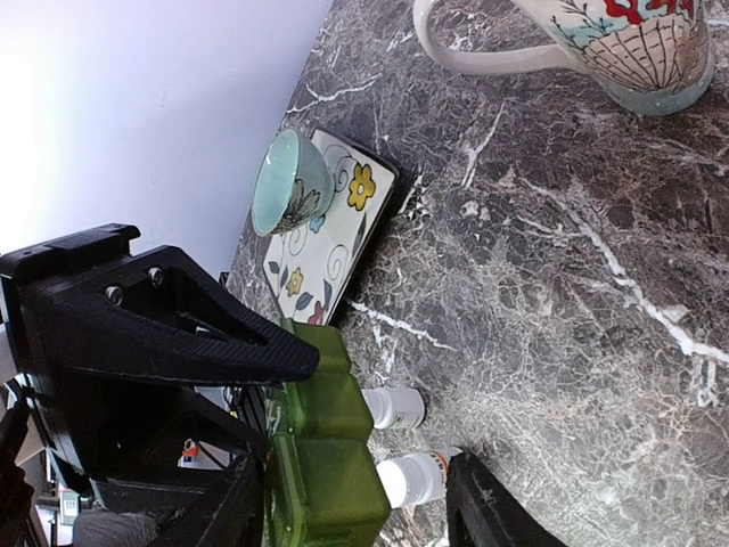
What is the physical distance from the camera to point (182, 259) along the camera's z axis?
13.5 centimetres

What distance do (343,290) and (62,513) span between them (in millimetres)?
3709

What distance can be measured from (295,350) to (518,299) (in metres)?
0.161

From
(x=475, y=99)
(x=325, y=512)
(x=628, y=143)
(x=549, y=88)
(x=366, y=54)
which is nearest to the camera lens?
(x=325, y=512)

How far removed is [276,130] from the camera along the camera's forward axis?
0.683 m

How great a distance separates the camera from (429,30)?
0.147 meters

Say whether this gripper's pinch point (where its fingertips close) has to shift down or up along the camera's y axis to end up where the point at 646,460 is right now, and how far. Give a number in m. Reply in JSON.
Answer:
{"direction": "down", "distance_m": 0.037}

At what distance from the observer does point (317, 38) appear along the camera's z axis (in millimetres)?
611

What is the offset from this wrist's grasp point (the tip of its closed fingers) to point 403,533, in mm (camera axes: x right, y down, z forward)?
(38, 147, 160)

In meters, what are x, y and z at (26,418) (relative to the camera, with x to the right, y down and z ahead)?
(-0.113, 0.050, 0.095)

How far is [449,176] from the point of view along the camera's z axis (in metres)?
0.287

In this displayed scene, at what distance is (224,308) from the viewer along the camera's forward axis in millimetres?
121

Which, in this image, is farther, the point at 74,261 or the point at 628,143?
the point at 628,143

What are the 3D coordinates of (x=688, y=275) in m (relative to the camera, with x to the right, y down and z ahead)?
(0.157, 0.000, 0.137)

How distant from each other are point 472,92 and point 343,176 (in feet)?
0.551

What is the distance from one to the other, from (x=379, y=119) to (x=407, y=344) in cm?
23.2

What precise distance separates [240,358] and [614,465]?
182 millimetres

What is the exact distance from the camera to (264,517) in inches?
3.47

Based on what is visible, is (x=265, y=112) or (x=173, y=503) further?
(x=265, y=112)

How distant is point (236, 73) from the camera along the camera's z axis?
1.985ft

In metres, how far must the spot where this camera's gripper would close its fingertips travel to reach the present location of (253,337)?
0.050

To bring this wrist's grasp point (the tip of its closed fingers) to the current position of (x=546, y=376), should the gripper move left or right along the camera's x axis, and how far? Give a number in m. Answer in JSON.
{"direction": "right", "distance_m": 0.107}

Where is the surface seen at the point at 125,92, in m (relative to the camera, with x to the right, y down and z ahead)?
(-0.393, -0.313, 0.546)

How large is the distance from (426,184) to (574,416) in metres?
0.207

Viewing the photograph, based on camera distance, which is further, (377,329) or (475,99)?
(377,329)

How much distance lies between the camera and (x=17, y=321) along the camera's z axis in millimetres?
92

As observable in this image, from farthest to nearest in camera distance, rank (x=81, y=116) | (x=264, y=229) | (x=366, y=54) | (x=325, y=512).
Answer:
(x=81, y=116) > (x=366, y=54) > (x=264, y=229) > (x=325, y=512)
